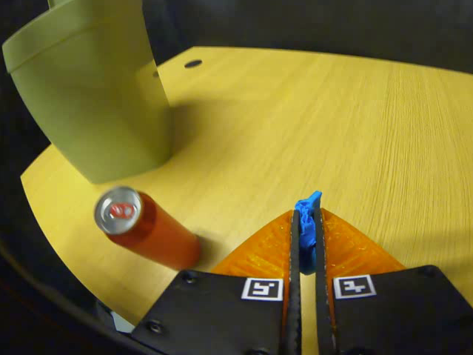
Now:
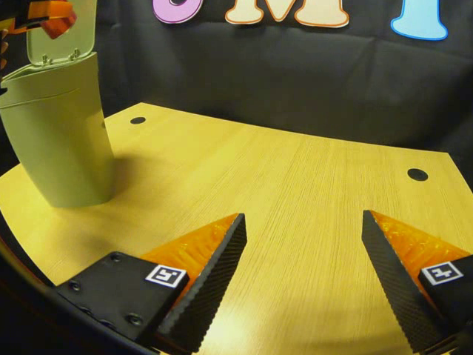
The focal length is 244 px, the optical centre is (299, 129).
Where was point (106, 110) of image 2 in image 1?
[158, 59]
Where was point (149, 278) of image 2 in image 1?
on the gripper
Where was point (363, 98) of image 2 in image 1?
[452, 25]
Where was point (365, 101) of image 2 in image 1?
[455, 28]
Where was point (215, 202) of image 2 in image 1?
[315, 141]
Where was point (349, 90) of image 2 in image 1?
[437, 15]
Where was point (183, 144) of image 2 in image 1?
[256, 80]
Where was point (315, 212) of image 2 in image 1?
[435, 147]
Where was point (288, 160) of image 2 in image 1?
[385, 90]
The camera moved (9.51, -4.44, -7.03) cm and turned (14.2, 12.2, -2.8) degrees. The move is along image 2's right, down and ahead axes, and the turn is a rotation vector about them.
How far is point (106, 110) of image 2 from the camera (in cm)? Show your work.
Match in image 1: (158, 59)
Lens distortion: too large to triangulate
Depth ~ 77.8 cm
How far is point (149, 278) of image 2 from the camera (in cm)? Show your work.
Match in image 1: it moves with the camera, so can't triangulate
Depth ~ 6.0 cm
